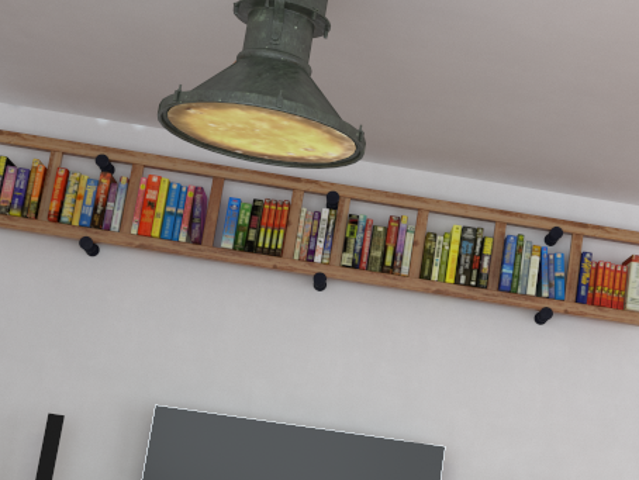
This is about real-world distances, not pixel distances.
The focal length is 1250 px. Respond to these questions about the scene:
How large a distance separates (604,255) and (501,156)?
2.49ft

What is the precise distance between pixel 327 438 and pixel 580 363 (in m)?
1.20

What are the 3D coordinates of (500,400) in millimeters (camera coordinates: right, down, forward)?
(804, 715, 5494)

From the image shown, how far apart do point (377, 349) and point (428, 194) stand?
2.45 feet

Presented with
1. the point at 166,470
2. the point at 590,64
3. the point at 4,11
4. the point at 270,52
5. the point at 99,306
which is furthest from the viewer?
the point at 99,306

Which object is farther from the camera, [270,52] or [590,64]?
[590,64]

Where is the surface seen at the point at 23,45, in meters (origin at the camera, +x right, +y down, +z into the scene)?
(-1.11, -0.73, 4.93)

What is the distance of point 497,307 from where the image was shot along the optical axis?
5579mm

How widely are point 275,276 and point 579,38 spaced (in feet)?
7.05

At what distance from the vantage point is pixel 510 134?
4.96 m

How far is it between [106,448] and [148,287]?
2.35 feet

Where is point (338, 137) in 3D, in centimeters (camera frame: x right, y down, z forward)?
(5, -28, 343)

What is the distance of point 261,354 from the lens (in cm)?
554

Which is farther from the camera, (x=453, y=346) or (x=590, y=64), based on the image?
(x=453, y=346)

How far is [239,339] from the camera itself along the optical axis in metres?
5.56

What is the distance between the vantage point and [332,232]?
5.48 metres

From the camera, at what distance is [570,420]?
5.47 m

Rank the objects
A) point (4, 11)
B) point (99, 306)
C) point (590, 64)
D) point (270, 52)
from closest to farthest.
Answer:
point (270, 52), point (590, 64), point (4, 11), point (99, 306)

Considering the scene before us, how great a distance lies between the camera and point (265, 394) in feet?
18.1

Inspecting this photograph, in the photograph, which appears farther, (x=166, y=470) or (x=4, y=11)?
(x=166, y=470)

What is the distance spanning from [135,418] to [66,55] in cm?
158

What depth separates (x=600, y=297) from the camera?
213 inches

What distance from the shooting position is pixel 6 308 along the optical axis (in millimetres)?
5591
